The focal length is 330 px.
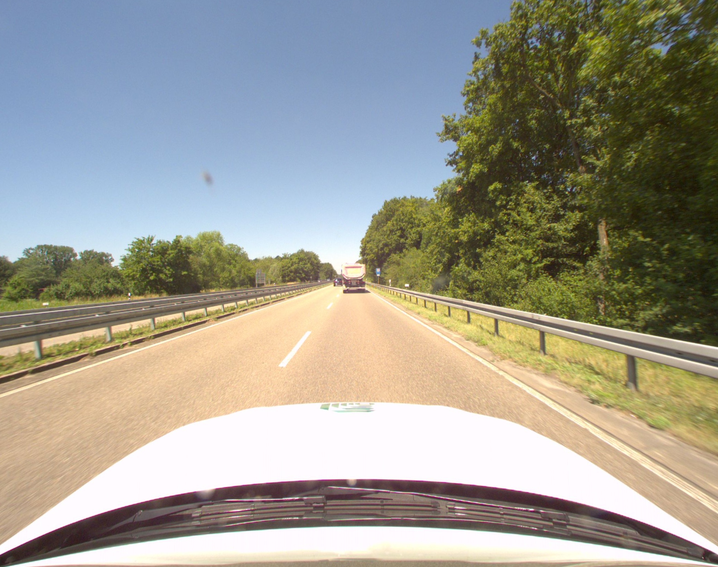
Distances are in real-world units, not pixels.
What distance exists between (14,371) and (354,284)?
3064 cm

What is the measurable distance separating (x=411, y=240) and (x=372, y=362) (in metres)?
42.1

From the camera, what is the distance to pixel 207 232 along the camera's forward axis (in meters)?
60.3

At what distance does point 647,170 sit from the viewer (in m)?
7.42

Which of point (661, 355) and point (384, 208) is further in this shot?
point (384, 208)

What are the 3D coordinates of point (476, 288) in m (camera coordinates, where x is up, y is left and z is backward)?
(-0.24, -5.65, -16.50)

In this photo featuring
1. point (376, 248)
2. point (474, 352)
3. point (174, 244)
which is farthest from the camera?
point (376, 248)

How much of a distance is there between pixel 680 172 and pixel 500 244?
721cm

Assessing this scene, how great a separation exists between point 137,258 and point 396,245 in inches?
1309

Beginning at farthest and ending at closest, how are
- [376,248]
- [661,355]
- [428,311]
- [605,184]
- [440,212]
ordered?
[376,248] > [440,212] > [428,311] > [605,184] > [661,355]

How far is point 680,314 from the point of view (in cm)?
735

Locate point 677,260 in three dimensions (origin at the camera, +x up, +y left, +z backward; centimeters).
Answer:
(45, -620, -686)

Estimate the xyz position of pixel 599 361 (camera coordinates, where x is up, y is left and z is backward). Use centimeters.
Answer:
(-122, -380, -553)

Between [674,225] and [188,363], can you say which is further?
[674,225]

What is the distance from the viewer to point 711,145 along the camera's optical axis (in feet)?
18.5

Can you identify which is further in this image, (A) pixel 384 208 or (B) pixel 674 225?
(A) pixel 384 208

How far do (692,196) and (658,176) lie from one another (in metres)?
1.29

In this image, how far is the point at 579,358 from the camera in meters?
5.68

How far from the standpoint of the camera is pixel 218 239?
62555 millimetres

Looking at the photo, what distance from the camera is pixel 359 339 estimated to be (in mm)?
8414

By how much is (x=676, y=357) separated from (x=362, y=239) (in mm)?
73072

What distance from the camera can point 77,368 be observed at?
590 cm

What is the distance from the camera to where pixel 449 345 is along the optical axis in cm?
750
